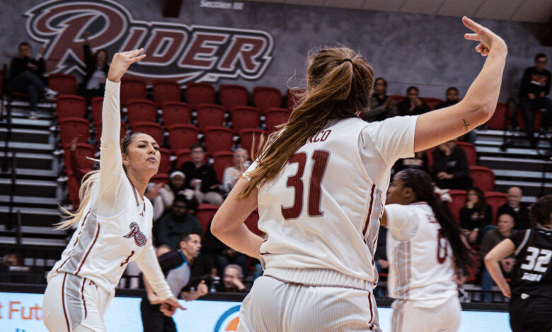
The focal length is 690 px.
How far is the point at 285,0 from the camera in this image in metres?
15.6

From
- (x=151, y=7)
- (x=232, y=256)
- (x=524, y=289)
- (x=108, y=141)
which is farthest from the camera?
(x=151, y=7)

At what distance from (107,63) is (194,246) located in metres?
8.53

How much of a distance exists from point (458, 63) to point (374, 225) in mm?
14738

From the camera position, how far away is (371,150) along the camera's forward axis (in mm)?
2119

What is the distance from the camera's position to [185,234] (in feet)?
22.6

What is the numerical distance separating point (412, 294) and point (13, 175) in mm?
7974

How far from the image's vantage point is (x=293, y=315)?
2.06 m

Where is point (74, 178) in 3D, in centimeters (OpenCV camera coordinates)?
(-293, 18, 1005)

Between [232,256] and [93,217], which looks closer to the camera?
[93,217]

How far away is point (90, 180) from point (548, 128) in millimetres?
12597

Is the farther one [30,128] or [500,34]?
[500,34]

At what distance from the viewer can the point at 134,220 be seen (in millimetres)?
3959

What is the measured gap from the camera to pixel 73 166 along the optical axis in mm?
10086

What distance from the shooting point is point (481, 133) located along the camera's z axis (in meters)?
14.9

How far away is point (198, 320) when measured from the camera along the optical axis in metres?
6.52

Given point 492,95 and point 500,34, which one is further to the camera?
point 500,34

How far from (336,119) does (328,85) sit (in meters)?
0.13

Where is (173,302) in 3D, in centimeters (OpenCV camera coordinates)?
(-67, 90, 455)

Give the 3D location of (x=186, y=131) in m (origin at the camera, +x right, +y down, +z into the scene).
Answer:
(-1.58, -0.60, 12.13)

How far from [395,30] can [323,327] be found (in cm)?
1470

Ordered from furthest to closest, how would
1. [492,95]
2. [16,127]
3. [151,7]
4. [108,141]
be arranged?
[151,7] > [16,127] > [108,141] > [492,95]

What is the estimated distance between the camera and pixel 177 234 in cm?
820
